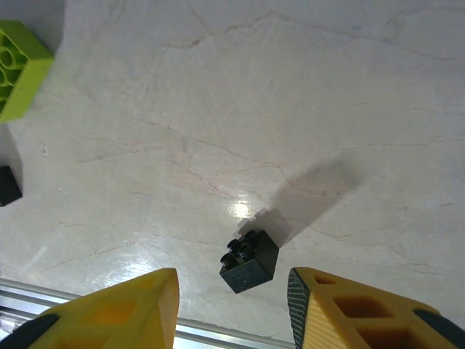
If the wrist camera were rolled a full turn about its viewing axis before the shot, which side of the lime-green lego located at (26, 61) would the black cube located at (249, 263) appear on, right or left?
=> Right.
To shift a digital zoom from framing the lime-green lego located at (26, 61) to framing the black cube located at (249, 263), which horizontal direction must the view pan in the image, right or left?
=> Right.
